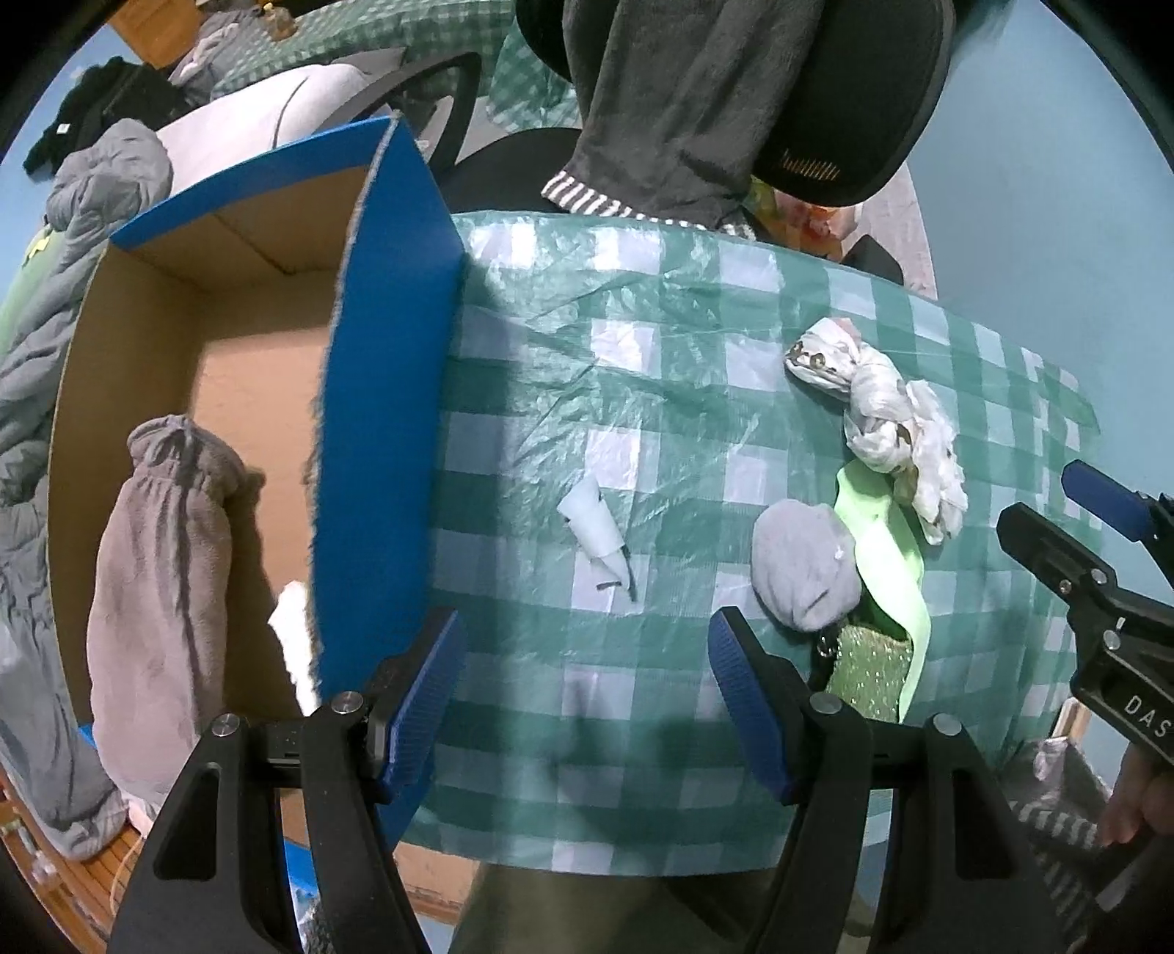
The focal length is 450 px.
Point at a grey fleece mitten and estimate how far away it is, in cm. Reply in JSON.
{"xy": [805, 577], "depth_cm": 17.5}
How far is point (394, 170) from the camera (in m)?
0.118
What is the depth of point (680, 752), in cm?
21.2
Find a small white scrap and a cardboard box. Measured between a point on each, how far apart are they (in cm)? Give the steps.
Small white scrap: at (588, 518), depth ≈ 20.2 cm
Cardboard box: at (320, 246), depth ≈ 19.3 cm
Difference across the image ≈ 21.4 cm
Depth difference = 20.2 − 19.3 = 0.9 cm
Straight-line distance = √(difference across the image² + depth difference²) = √(21.4² + 0.9²) = 21.4 cm
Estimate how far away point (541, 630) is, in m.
0.215
